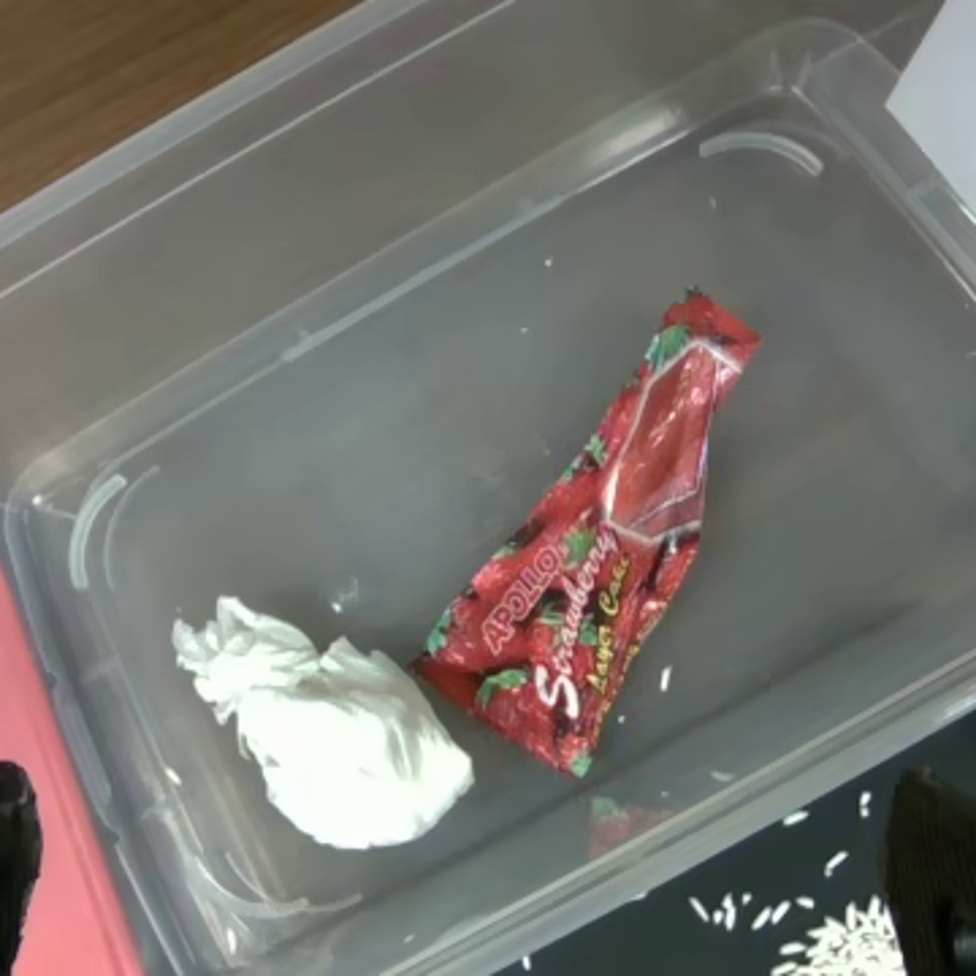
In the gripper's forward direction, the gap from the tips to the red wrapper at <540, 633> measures 0.134 m.
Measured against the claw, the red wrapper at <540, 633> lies right.
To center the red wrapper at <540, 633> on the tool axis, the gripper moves 0.022 m right and 0.068 m down.
